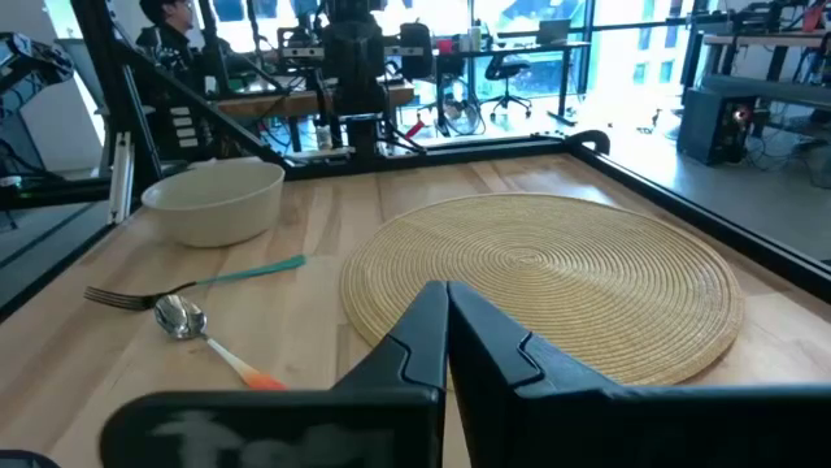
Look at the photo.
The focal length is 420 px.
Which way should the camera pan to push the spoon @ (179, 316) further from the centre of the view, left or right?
right
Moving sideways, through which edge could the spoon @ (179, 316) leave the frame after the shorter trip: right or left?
left
